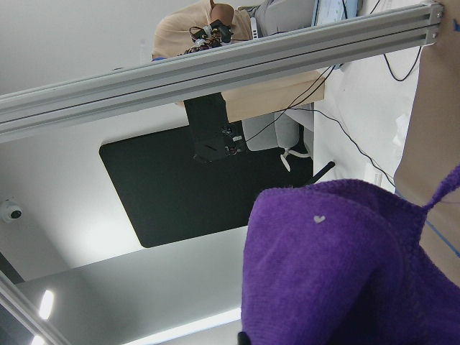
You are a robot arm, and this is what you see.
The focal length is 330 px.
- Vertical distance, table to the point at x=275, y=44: 0.287 m
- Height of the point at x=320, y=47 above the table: 0.214 m
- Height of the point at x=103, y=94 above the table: 0.556 m
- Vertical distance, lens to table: 0.443 m
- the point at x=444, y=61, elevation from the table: 0.000 m
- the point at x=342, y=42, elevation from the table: 0.177 m
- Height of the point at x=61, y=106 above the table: 0.618 m
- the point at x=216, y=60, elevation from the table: 0.381 m
